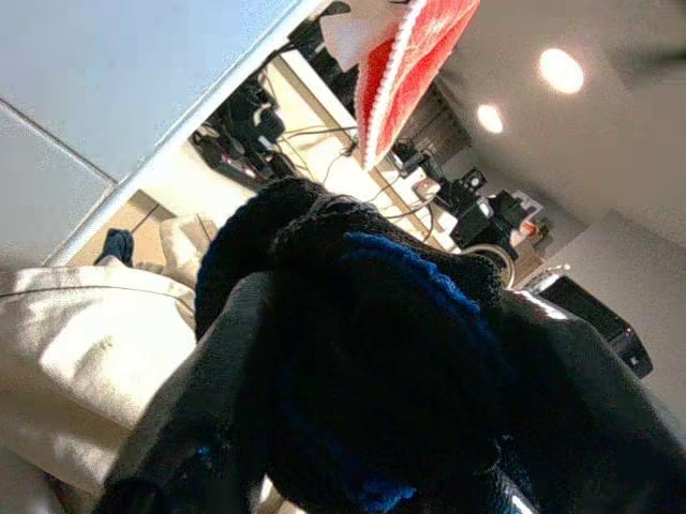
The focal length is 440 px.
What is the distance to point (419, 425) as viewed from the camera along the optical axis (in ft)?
0.241

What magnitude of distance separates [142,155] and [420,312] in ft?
0.733

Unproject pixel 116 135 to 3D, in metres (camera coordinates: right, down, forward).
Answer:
(-0.124, -0.065, 0.233)

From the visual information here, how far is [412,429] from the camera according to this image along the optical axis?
0.073 meters

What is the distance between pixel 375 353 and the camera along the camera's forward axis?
77mm

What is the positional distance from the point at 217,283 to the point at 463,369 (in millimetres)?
68

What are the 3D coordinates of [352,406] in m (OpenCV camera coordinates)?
(0.001, 0.026, 0.076)

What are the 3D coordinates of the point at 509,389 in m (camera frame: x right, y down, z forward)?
(0.026, 0.021, 0.070)

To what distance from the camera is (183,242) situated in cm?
33.7

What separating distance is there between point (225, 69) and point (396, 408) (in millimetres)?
218

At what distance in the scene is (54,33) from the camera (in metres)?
0.201

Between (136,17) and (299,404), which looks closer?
(299,404)

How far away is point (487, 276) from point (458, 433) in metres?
0.026

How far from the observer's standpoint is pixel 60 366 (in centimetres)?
20.8

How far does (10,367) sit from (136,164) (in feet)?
0.388

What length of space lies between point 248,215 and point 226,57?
6.21 inches

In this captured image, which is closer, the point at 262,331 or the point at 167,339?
the point at 262,331

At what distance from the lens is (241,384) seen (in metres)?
0.064

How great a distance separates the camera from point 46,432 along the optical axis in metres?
0.210

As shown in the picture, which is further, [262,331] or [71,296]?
[71,296]

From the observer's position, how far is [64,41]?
204 millimetres
